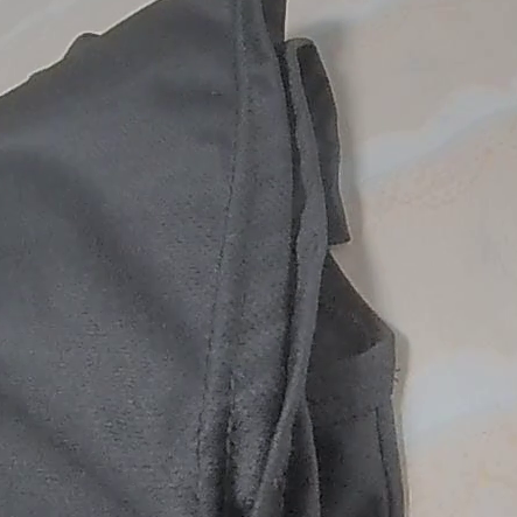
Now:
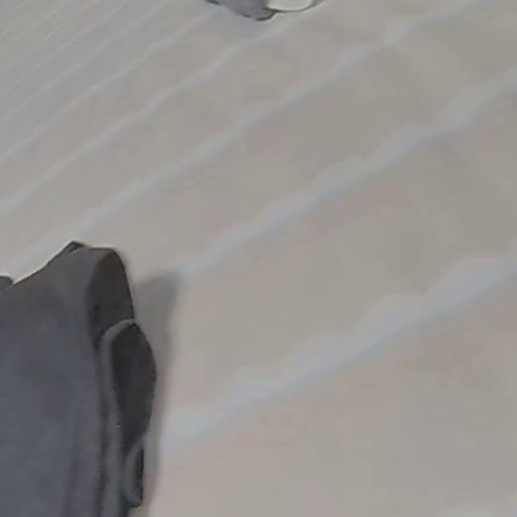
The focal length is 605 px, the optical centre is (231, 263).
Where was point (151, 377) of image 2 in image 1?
[330, 110]
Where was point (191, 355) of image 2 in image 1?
[380, 89]
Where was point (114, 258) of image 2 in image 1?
out of view
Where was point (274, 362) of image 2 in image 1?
[504, 77]
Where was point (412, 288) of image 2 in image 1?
out of view
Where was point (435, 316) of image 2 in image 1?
out of view
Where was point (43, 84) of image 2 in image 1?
out of view
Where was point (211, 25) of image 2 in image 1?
out of view
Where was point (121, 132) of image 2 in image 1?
out of view
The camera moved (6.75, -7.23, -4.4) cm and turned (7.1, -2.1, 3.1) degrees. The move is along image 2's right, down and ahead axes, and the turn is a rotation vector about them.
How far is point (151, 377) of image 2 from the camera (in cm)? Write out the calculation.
Same point in image 1: (330, 110)
Lens distortion: small
Corrected for the turn = (330, 110) rotated by (-7.1, 2.1, -3.1) degrees = (344, 181)
Parallax in y = 181 − 377 = -196 px
Pixels from centre = 181 − 263 = -82 px
Depth = (focal length × move down − pixels from centre × move ahead) / parallax = (605 × (-7.23) − (-82) × (-4.4)) / (-196) = (-4374.15 − 360.8) / (-196) = -4734.95 / (-196) = 24.2 cm
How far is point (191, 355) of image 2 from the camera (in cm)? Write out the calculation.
Same point in image 1: (380, 89)
Lens distortion: too large to triangulate
Depth ≈ 23.3 cm
